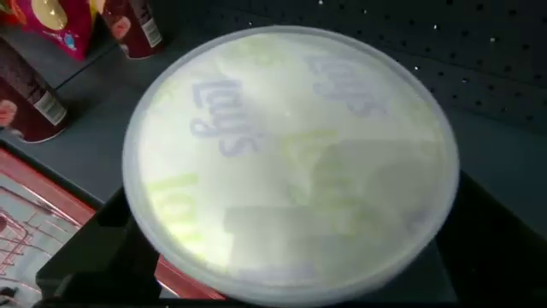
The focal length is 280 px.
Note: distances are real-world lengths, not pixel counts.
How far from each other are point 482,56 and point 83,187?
0.424 metres

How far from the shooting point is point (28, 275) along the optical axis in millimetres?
1079

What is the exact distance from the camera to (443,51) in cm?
29.5

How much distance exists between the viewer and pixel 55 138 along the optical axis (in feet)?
1.057

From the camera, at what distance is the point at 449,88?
1.044ft

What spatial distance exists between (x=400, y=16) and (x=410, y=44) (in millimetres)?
33

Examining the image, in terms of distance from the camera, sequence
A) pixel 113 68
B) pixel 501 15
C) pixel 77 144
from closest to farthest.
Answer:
pixel 501 15 < pixel 77 144 < pixel 113 68

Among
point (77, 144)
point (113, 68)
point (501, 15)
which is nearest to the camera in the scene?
point (501, 15)

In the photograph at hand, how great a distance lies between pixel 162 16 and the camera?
0.450m

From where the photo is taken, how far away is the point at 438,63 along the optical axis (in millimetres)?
306

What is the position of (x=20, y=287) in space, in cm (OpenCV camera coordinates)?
(-95.1, 50.5, 105.6)

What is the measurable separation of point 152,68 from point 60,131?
0.454ft

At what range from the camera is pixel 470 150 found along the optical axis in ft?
0.964

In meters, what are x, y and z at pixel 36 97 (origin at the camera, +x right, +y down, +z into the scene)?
(-0.248, -0.059, 0.292)

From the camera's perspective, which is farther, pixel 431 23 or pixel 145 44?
pixel 145 44

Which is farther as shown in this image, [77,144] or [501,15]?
[77,144]

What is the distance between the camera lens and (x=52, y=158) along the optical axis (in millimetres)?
305

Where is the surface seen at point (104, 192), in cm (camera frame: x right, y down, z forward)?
(-16.8, 3.8, 27.9)

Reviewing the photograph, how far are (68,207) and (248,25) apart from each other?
1.037ft

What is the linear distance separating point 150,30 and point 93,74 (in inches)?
3.95

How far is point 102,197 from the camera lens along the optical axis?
276 mm

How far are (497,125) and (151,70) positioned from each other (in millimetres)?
434
